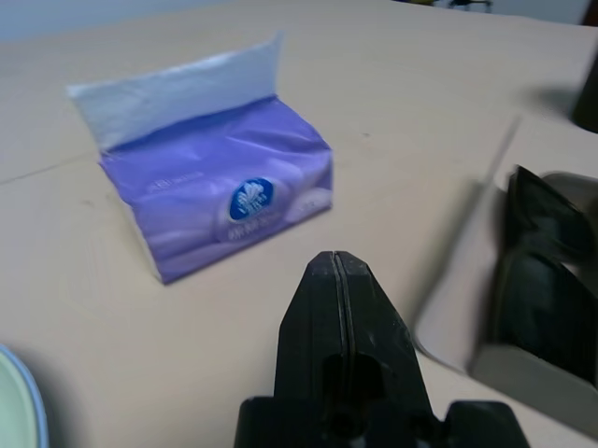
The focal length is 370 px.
Can you estimate how wide the tissue pack near (220, 200) actually is? Roughly is fine. Answer: Close to 11 cm.
